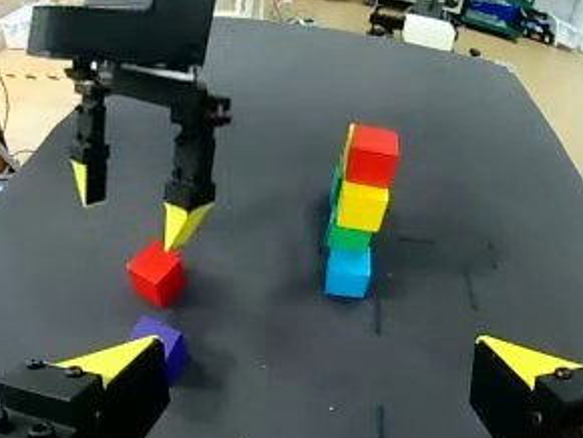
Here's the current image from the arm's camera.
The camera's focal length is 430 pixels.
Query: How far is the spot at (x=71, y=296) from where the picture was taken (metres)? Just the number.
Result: 0.299
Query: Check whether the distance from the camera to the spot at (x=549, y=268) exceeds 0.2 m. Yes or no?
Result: Yes.
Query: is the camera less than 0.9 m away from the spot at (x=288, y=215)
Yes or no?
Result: Yes.
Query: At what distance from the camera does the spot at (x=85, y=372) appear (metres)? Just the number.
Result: 0.076
